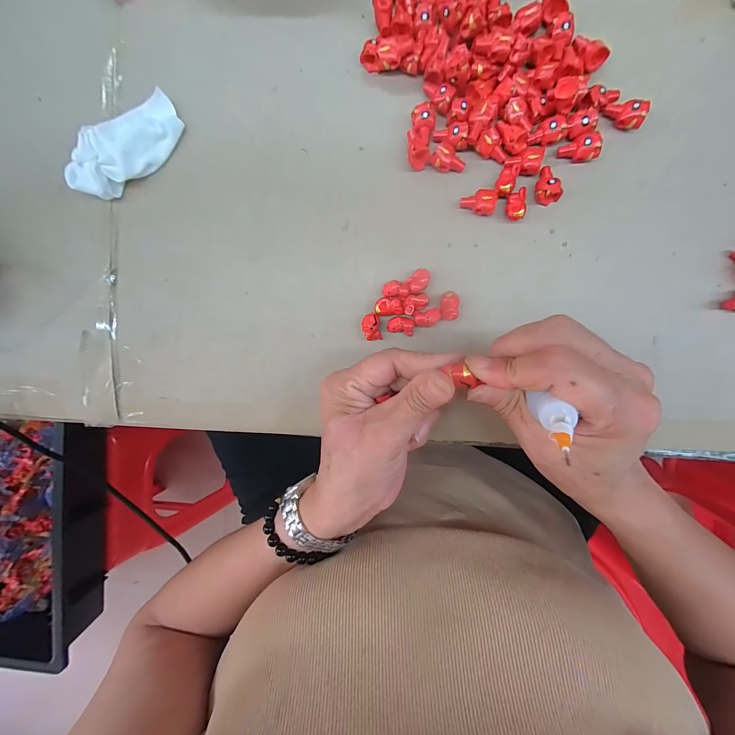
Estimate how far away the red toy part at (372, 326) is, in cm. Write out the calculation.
Edge pixels: (368, 313), (372, 341)
Real size ≈ 2.1 cm
Apparent size = √((372 - 368)² + (341 - 313)²) = 28 px
Focal length ≈ 310 px
Distance from the camera = focal length · real size / apparent size = 310 · 2.1 / 28 = 23.2 cm
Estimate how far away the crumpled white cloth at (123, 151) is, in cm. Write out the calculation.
Edge pixels: (69, 186), (175, 107)
Real size ≈ 10.4 cm
Apparent size = √((175 - 69)² + (186 - 107)²) = 132 px
Distance from the camera = focal length · real size / apparent size = 310 · 10.4 / 132 = 24.4 cm
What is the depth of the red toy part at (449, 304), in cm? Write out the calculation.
Edge pixels: (449, 291), (449, 320)
Real size ≈ 2.2 cm
Apparent size = 320 - 291 = 29 px
Distance from the camera = focal length · real size / apparent size = 310 · 2.2 / 29 = 23.5 cm
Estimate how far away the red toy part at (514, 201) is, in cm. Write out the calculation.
Edge pixels: (520, 187), (520, 220)
Real size ≈ 2.4 cm
Apparent size = 220 - 187 = 33 px
Distance from the camera = focal length · real size / apparent size = 310 · 2.4 / 33 = 22.5 cm
